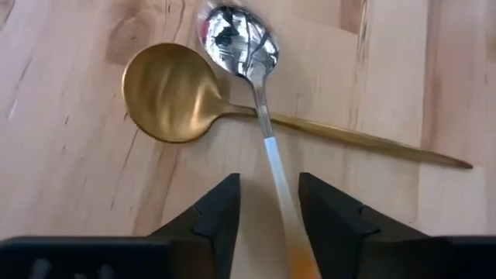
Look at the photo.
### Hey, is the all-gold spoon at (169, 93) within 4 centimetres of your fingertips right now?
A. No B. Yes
A

